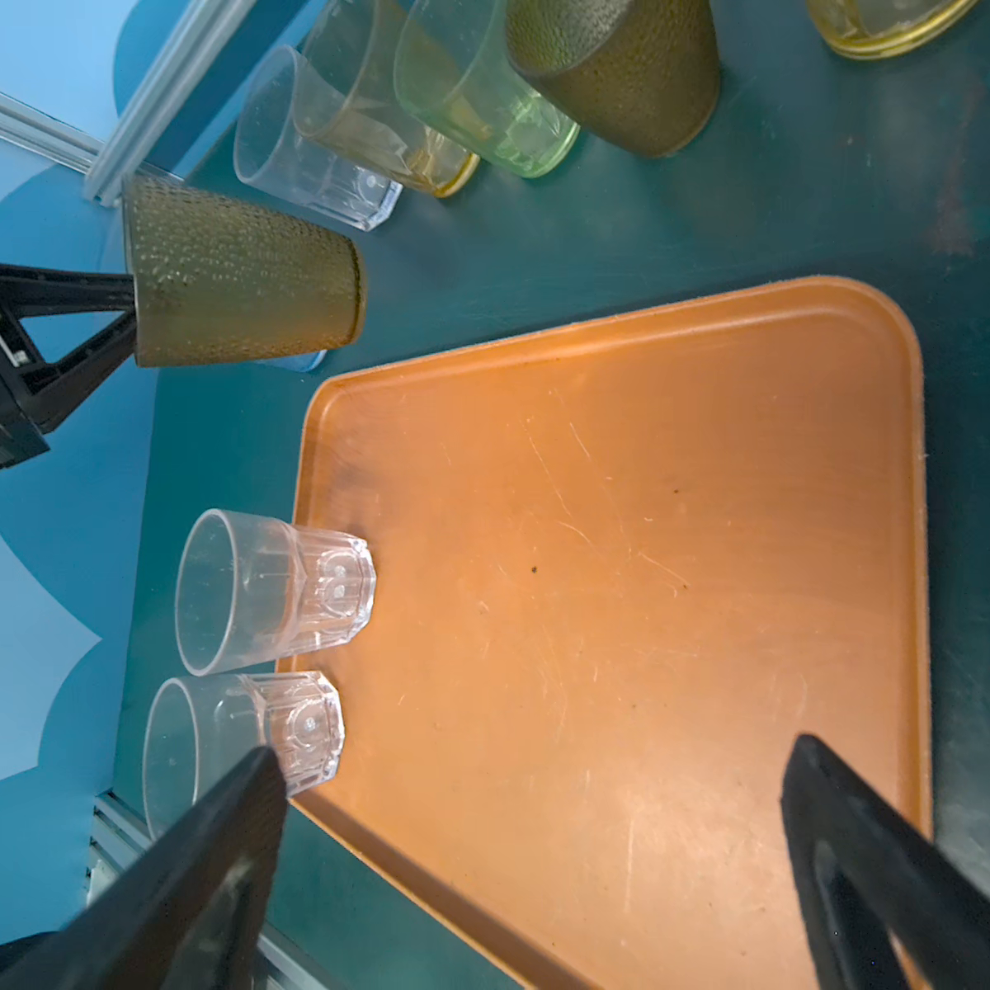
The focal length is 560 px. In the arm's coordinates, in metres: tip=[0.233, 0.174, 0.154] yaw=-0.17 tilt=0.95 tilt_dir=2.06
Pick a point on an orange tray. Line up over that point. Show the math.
Orange tray: pixel (633, 497)
Going straight down, the gripper lands at: (771, 676)
Error right in the picture ≈ -0.051 m
Error up in the picture ≈ 0.065 m
Picture right, in the arm's axes = (cos(yaw), sin(yaw)) = (cos(-0.17), sin(-0.17)) = (0.986, -0.169)
Picture up, in the arm's axes = (-sin(yaw), cos(yaw)) = (0.169, 0.986)
Move = error right · picture right + error up · picture up = -0.051 · (0.986, -0.169) + 0.065 · (0.169, 0.986) = (-0.039, 0.073) m
Goal = tip + move = (0.233, 0.174) + (-0.039, 0.073) = (0.194, 0.247) m
Length of the move = √((-0.039)² + 0.073²) = 0.083 m
Already lined up (within 0.02 m)? 0.083 ≥ 0.02, so no
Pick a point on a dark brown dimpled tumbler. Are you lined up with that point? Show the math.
Dark brown dimpled tumbler: pixel (622, 59)
Going straight down, the gripper lands at: (771, 676)
Error right in the picture ≈ -0.009 m
Error up in the picture ≈ 0.201 m
Picture right, in the arm's axes = (cos(yaw), sin(yaw)) = (cos(-0.17), sin(-0.17)) = (0.986, -0.169)
Picture up, in the arm's axes = (-sin(yaw), cos(yaw)) = (0.169, 0.986)
Move = error right · picture right + error up · picture up = -0.009 · (0.986, -0.169) + 0.201 · (0.169, 0.986) = (0.025, 0.200) m
Goal = tip + move = (0.233, 0.174) + (0.025, 0.200) = (0.258, 0.374) m
Length of the move = √(0.025² + 0.200²) = 0.202 m
Lined up (within 0.02 m)? 0.202 ≥ 0.02, so no
